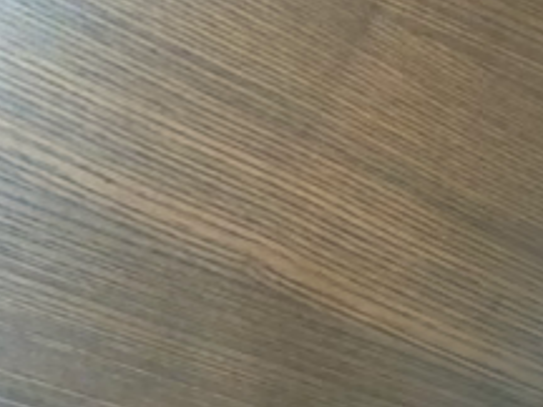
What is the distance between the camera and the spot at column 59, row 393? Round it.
29 cm
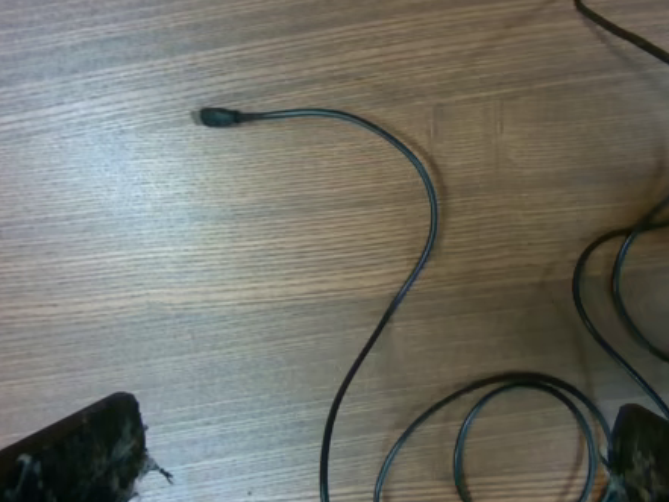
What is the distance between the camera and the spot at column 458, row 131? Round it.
26 cm
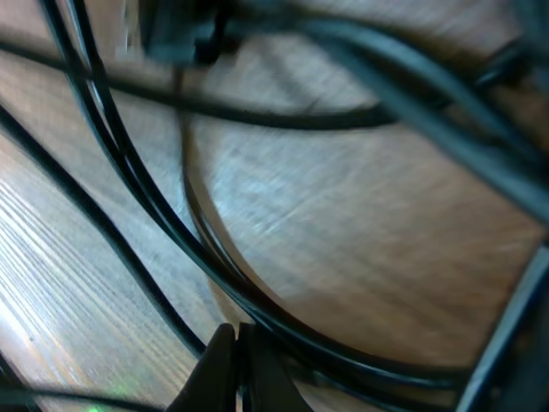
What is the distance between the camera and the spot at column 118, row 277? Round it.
13 cm
